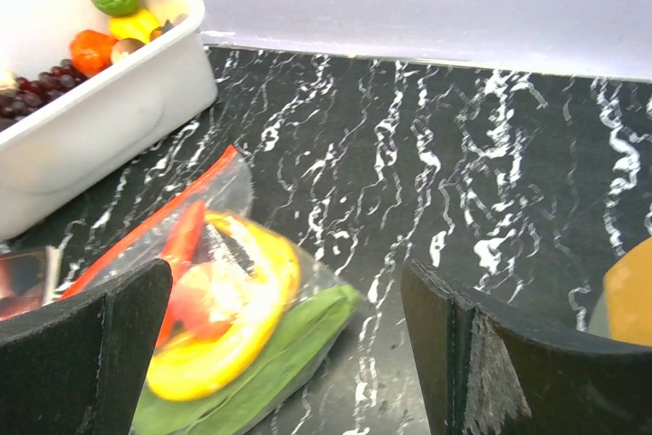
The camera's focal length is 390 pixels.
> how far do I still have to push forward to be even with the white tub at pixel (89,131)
31.4 centimetres.
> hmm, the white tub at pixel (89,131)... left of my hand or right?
Easy: left.
